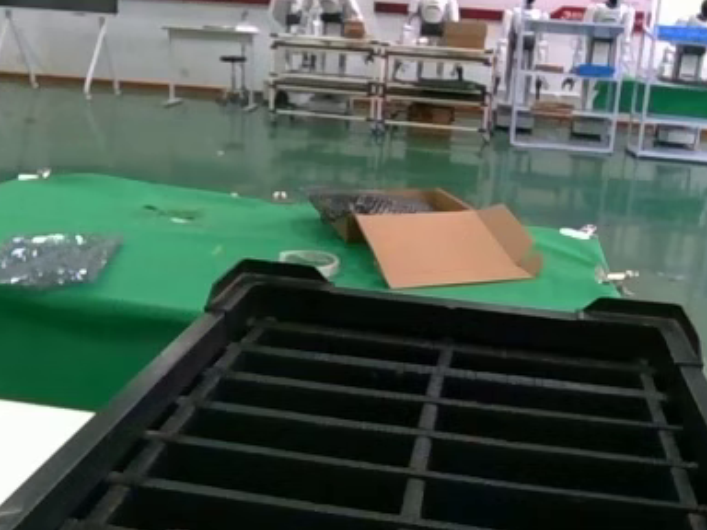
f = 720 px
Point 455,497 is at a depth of 37.1 cm.
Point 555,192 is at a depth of 479.9 cm.
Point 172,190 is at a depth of 152.6 cm.
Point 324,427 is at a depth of 42.2 cm.
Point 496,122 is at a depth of 643.0 cm.
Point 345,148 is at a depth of 561.9 cm.
